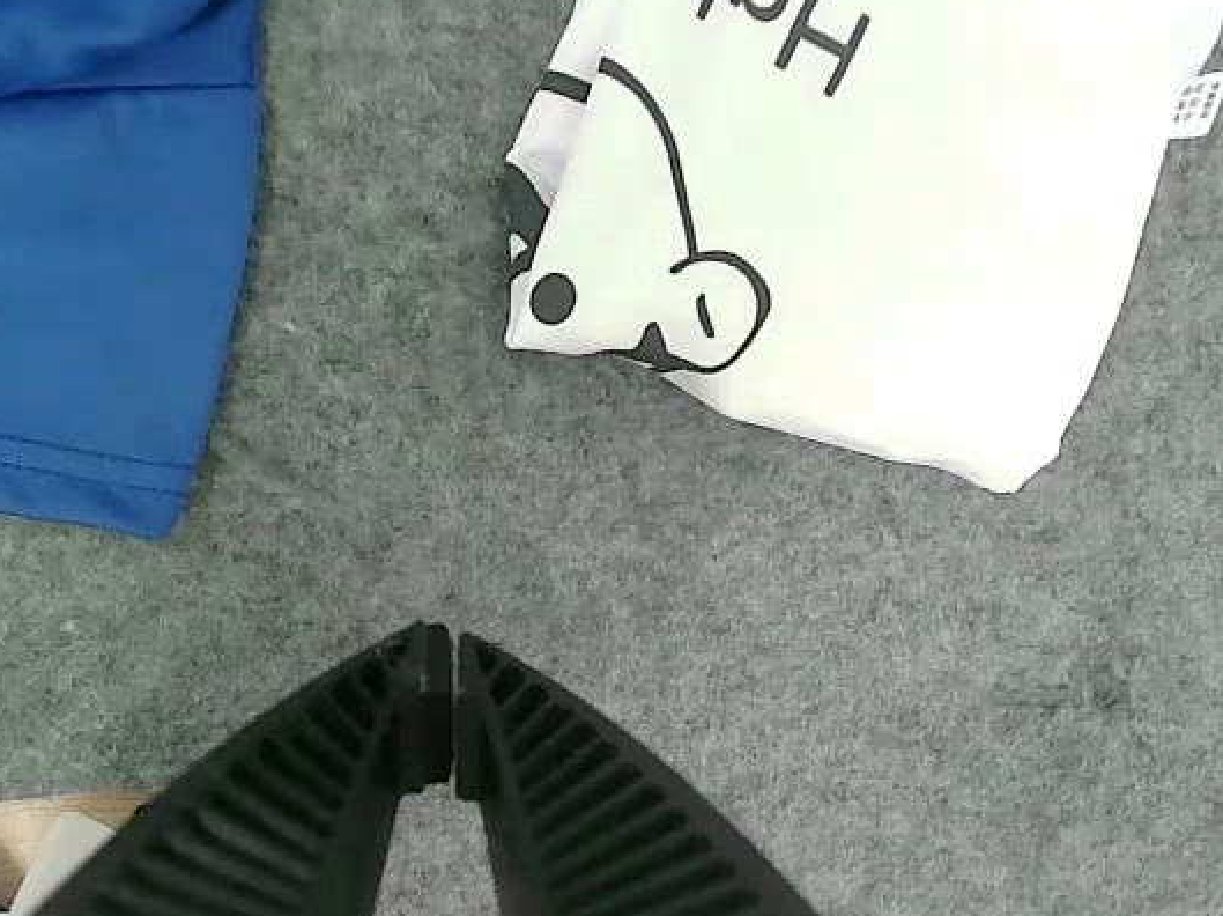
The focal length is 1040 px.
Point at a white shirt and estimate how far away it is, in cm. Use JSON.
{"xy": [872, 234], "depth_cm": 23.3}
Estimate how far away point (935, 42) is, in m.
0.231
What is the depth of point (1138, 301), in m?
0.283
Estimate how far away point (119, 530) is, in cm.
23.3
